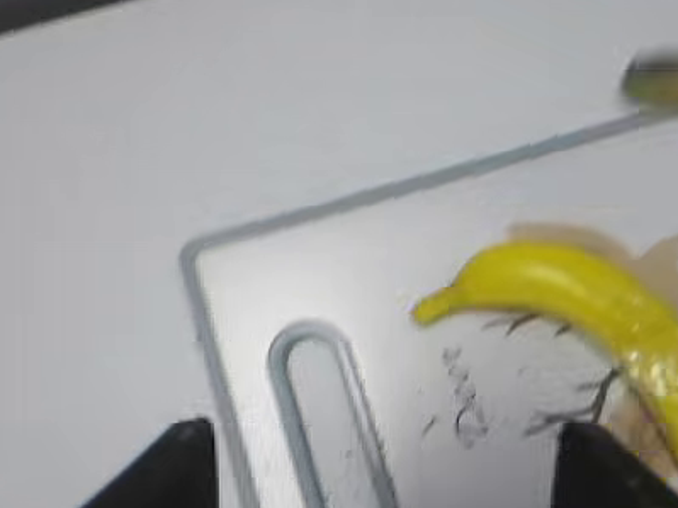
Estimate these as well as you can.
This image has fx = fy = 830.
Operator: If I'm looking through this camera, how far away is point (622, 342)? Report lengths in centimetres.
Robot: ~35.2 centimetres
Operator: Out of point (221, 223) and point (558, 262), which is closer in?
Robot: Point (558, 262)
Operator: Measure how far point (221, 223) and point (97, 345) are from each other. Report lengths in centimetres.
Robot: ~8.4 centimetres
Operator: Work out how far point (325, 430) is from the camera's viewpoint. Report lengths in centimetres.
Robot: ~38.9 centimetres
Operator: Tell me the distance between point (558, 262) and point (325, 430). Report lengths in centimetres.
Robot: ~13.2 centimetres
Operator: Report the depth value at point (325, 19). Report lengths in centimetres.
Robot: ~44.0 centimetres
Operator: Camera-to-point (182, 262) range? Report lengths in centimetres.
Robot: ~41.2 centimetres
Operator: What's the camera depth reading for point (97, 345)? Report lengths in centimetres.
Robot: ~41.0 centimetres
